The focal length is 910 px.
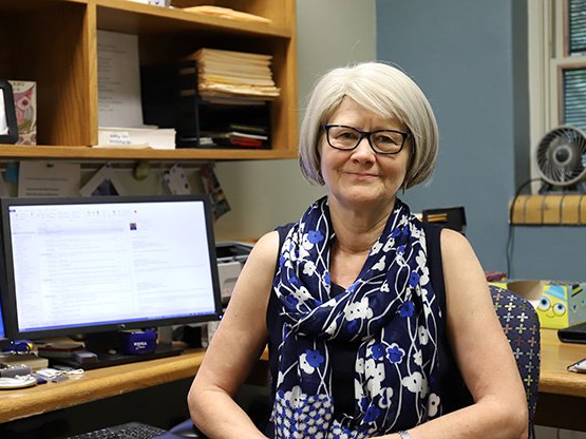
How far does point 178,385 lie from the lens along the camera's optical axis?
9.69 feet

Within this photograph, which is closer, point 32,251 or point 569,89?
point 32,251

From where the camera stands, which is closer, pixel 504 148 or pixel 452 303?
pixel 452 303

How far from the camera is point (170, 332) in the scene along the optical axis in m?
2.60

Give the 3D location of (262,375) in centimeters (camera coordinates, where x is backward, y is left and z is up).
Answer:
(-252, 8, -43)

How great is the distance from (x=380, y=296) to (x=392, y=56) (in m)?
2.23

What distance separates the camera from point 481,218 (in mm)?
3489

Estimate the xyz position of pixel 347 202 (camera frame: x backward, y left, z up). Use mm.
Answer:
(-1742, -105, 33)

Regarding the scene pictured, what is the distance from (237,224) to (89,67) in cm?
99

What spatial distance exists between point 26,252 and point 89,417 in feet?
2.18

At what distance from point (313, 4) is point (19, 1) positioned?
4.57ft

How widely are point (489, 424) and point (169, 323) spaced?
3.42 feet

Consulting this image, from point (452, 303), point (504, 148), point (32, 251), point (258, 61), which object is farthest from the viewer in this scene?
point (504, 148)

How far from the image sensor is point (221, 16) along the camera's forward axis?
8.61 ft

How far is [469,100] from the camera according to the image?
138 inches

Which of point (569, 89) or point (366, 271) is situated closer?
point (366, 271)

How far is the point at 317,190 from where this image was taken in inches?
139

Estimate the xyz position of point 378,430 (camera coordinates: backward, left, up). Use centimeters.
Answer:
(-164, -15, -38)

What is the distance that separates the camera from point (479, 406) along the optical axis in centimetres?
159

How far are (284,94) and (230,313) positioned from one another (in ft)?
3.87

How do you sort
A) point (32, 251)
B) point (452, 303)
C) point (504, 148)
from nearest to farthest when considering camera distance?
point (452, 303) → point (32, 251) → point (504, 148)

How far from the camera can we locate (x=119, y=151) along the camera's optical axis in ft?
7.74

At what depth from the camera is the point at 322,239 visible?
5.88ft
